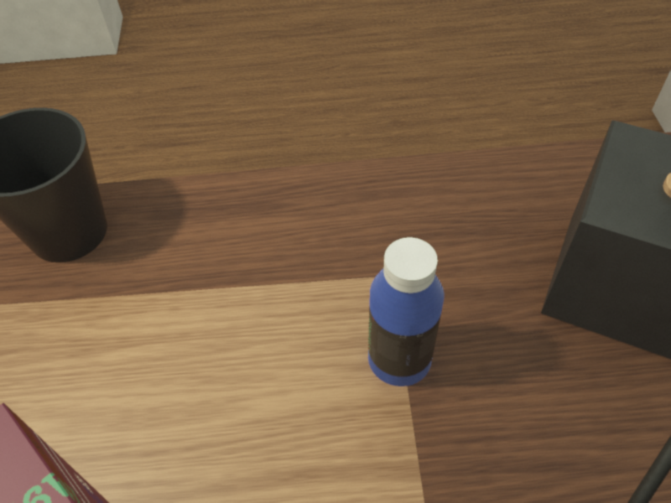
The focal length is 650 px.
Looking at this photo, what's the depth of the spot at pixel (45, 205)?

Roughly 460 mm from the viewpoint.

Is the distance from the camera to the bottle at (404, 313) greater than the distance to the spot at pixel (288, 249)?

No.

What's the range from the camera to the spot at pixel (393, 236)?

Roughly 532 mm.

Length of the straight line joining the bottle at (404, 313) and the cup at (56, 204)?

Around 265 mm, point to point.

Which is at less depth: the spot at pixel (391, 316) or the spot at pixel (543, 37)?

Closer: the spot at pixel (391, 316)

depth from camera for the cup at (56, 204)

Roughly 465 mm.

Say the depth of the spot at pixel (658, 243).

About 384 mm from the camera.

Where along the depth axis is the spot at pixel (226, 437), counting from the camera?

It's roughly 433 mm from the lens.

